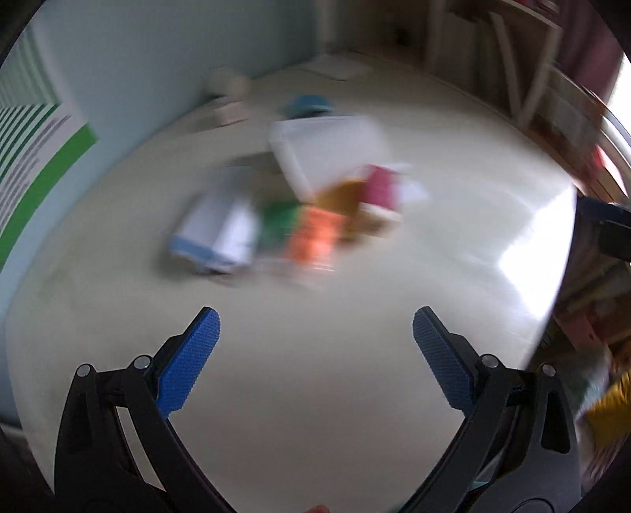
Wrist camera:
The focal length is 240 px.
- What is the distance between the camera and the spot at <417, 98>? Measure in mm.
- 373 mm
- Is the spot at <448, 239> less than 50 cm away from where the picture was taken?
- yes
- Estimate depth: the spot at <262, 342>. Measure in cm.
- 19.5 cm
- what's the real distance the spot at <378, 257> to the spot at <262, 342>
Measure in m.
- 0.131 m
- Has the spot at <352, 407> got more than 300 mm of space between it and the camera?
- no
